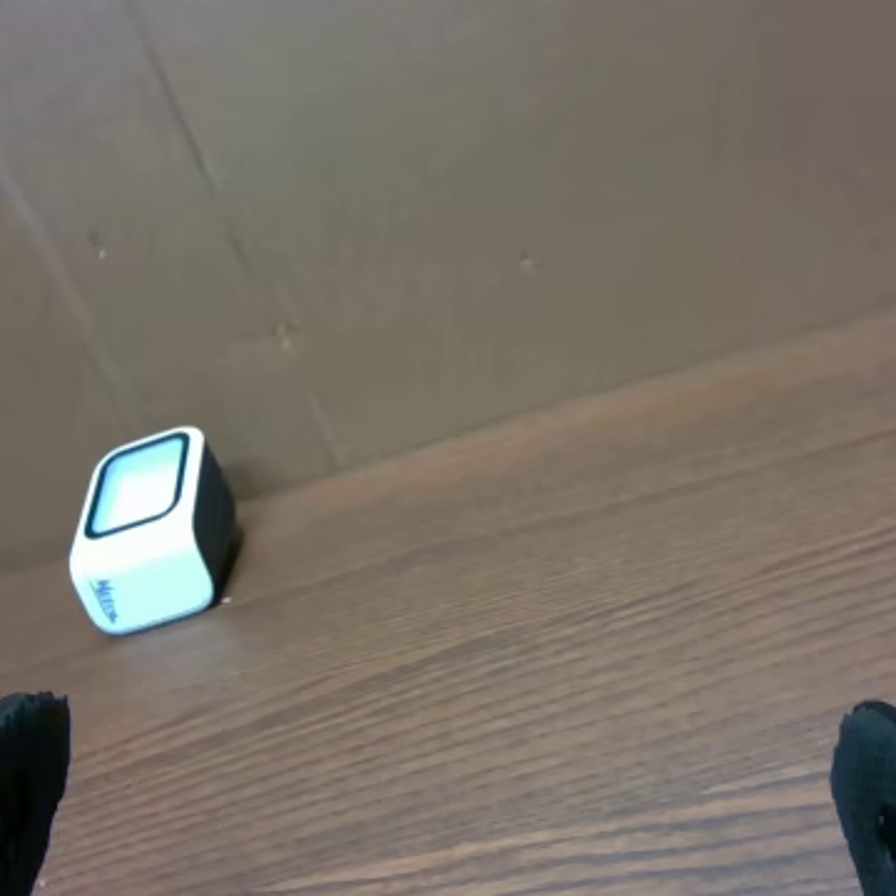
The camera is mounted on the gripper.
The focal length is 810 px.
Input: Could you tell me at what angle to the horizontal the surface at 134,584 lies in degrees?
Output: 89°
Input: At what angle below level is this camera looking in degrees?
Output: 24°
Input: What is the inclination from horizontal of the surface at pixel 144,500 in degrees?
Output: 19°
